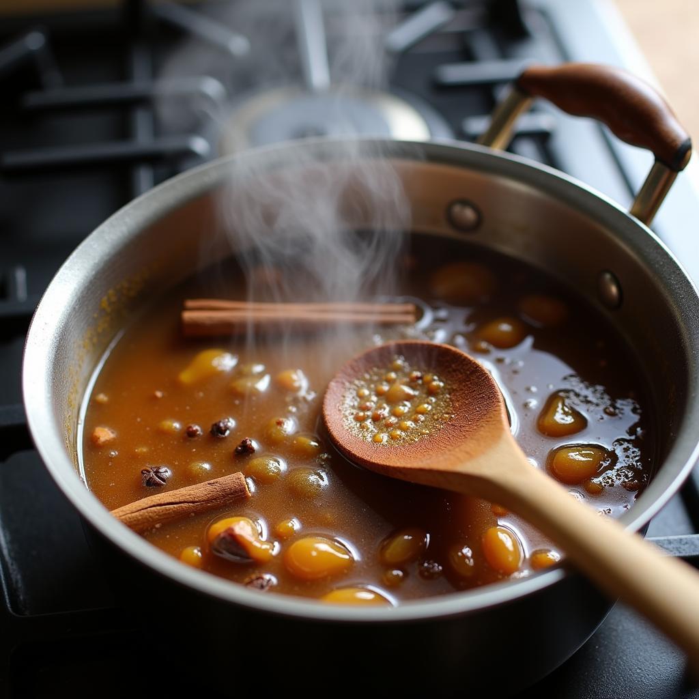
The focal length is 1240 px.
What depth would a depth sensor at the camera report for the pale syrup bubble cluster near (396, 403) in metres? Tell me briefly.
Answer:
Roughly 0.429 m.
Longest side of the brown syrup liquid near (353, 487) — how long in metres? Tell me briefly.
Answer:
Around 0.199 m long.
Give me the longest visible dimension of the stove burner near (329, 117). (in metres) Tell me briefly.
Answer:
Around 0.099 m long.
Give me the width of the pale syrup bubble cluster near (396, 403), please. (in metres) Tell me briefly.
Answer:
Maybe 0.036 m.
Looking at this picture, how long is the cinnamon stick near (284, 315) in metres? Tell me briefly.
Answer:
0.089 m, roughly.
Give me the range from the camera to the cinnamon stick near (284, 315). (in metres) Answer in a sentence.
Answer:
I'd estimate 0.474 m.
